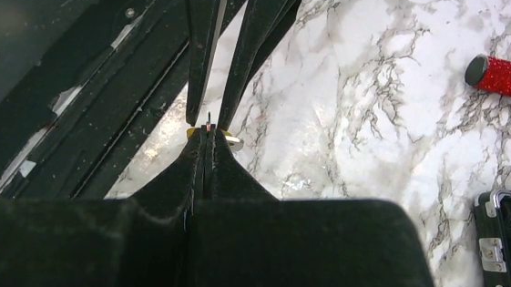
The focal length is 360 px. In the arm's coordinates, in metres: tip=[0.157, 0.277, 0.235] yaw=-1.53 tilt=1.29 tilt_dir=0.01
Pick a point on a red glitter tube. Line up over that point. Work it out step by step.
Red glitter tube: at (489, 74)
Where the gripper would land: (196, 202)
Offset right in the image ≈ 0.325 m
Offset up in the image ≈ 0.132 m
Image right, in the arm's axes = (cos(yaw), sin(yaw)) = (cos(-1.53), sin(-1.53)) = (0.041, -0.999)
Image up, in the arm's axes = (-sin(yaw), cos(yaw)) = (0.999, 0.041)
Move = offset right * image right + offset up * image up = 0.325 * (0.041, -0.999) + 0.132 * (0.999, 0.041) = (0.145, -0.319) m
Goal = tip + move = (0.157, 0.277) + (0.145, -0.319) = (0.302, -0.042) m
Distance to move = sqrt(0.145^2 + (-0.319)^2) = 0.350 m
Lined up before moving (within 0.02 m)? 0.350 >= 0.02, so no
